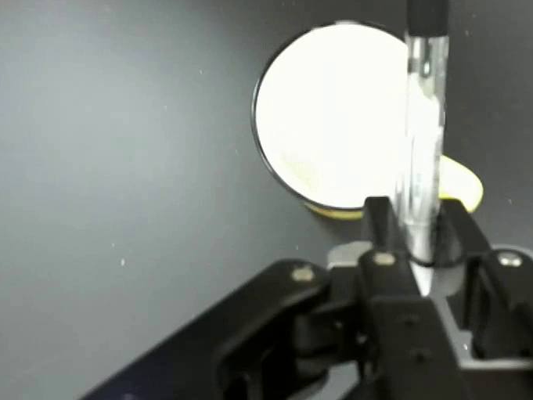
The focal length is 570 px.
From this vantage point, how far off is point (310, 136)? Approx. 27.5 cm
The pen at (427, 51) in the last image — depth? Approx. 13.8 cm
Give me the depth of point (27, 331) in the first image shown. Approx. 37.0 cm
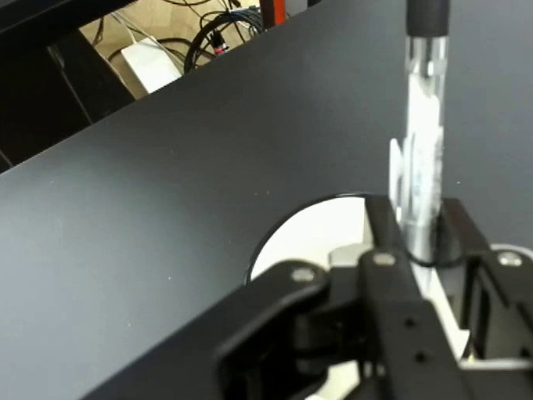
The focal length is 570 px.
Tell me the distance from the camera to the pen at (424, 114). Approx. 14.5 cm
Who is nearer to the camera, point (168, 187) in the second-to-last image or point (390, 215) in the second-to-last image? Point (390, 215) in the second-to-last image
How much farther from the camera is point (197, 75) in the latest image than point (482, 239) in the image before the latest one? 27.0 cm
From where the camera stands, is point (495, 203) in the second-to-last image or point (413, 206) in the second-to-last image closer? Point (413, 206) in the second-to-last image
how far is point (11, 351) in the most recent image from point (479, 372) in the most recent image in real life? Approx. 29.1 cm
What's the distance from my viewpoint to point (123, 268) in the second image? Approx. 34.2 cm
